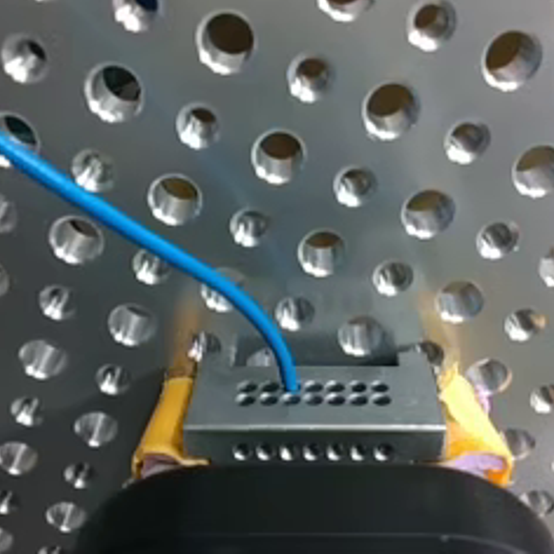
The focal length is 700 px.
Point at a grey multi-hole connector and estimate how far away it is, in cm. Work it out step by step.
Position in the image: (362, 416)
Edge pixels: (191, 407), (440, 407)
Apparent size = 440 − 191 = 249 px
Physical size ≈ 4.1 cm
Depth = focal length × physical size ÷ apparent size = 700 × 4.1 ÷ 249 = 11.5 cm
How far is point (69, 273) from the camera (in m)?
0.13
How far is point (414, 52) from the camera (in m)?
0.11
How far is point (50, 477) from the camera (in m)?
0.16
